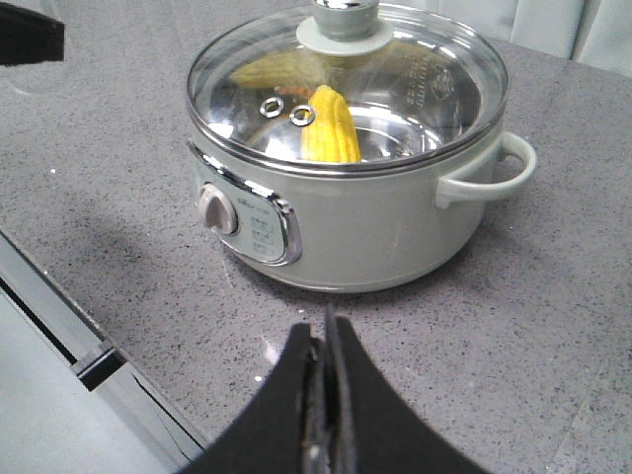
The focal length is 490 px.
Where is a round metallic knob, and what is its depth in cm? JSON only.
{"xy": [215, 209], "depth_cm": 34.2}
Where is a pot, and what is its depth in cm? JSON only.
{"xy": [367, 224], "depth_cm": 31.5}
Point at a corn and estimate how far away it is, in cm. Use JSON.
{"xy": [330, 138], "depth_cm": 36.6}
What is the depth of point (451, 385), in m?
0.335
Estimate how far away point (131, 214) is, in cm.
46.9
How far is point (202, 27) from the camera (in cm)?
76.7
